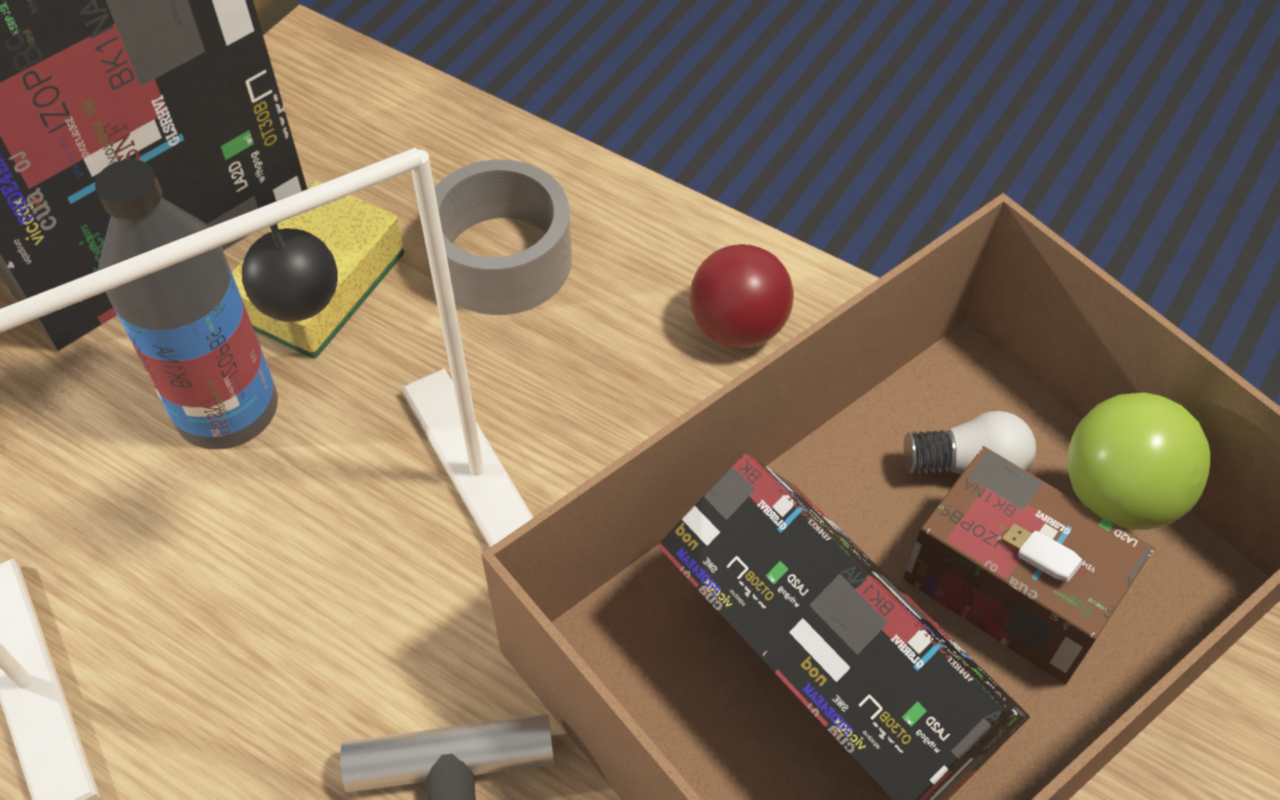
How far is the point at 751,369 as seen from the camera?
744 mm

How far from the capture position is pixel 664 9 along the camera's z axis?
221.2 centimetres

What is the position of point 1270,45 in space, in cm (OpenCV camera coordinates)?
(99.3, -55.9, 216.6)

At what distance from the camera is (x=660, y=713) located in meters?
0.76

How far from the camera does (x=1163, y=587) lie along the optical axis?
0.80 meters

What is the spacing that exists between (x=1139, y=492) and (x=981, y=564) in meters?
0.09

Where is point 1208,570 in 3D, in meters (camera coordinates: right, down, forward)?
(0.334, 0.100, 0.807)

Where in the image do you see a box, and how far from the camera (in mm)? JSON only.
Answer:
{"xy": [1010, 584], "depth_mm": 733}

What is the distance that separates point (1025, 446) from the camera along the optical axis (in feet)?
2.65

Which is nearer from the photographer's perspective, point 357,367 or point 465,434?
point 465,434

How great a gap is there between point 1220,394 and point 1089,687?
0.18 m

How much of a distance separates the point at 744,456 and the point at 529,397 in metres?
0.21

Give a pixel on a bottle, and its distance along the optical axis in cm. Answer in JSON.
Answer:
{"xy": [185, 317], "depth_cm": 75.1}

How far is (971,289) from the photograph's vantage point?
2.877 ft

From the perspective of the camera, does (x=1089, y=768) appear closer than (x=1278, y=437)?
Yes

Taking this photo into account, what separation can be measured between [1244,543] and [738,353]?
12.80 inches

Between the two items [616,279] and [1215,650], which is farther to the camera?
[616,279]

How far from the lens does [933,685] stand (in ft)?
2.14

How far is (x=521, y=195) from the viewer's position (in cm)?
94.1
